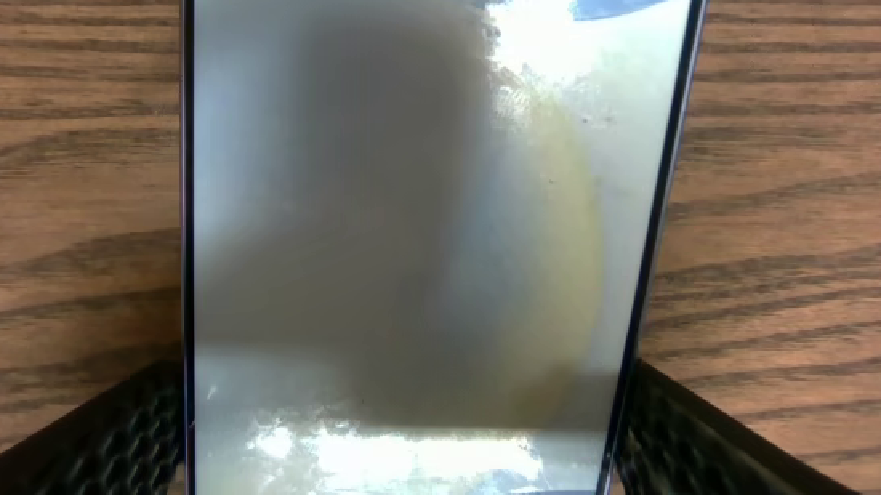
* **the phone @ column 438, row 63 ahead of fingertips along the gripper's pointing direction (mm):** 6
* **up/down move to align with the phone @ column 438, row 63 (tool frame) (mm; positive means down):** -58
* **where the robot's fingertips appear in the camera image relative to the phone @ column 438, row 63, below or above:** below
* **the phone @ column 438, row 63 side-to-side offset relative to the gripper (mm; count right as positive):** +8
